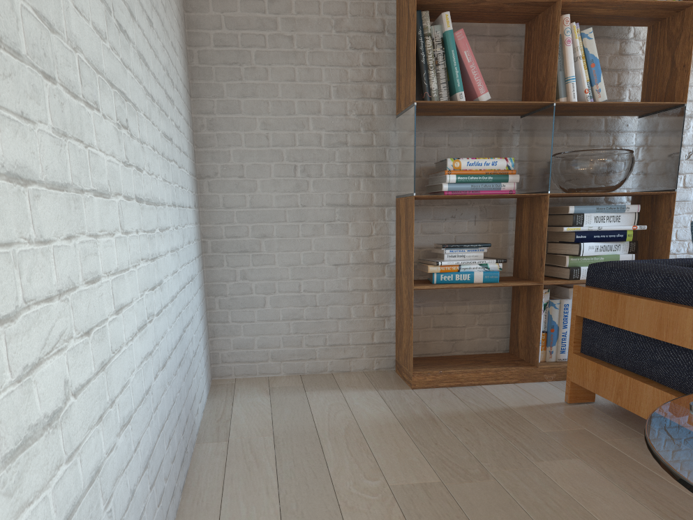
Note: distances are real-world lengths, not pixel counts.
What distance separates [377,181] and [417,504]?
1938 mm

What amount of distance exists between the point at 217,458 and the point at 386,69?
6.94ft

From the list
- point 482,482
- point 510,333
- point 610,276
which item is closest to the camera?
point 482,482

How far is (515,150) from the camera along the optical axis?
11.1 ft

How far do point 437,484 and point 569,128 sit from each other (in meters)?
2.29

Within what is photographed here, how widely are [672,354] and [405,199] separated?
4.73 feet

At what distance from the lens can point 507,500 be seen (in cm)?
174

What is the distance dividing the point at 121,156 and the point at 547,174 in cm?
220

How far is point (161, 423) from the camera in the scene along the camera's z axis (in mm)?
1558

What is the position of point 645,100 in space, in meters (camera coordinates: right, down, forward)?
(1.55, -0.81, 3.37)

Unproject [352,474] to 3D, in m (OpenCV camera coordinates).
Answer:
(0.02, 0.71, 1.94)

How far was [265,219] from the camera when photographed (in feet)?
10.6

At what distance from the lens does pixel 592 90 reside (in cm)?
309

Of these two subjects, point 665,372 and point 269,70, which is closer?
point 665,372

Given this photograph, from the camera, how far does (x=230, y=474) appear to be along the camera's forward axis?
1.96 meters

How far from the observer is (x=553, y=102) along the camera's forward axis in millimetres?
2975

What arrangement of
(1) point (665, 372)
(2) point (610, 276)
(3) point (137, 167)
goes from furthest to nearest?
1. (2) point (610, 276)
2. (1) point (665, 372)
3. (3) point (137, 167)

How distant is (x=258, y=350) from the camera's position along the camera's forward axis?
3260 millimetres

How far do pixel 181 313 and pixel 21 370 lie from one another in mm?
1494

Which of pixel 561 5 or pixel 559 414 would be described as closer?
pixel 559 414

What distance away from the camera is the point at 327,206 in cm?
327

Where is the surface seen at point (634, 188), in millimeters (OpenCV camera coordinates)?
(1554, -377, 3431)

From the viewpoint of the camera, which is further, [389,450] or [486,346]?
[486,346]
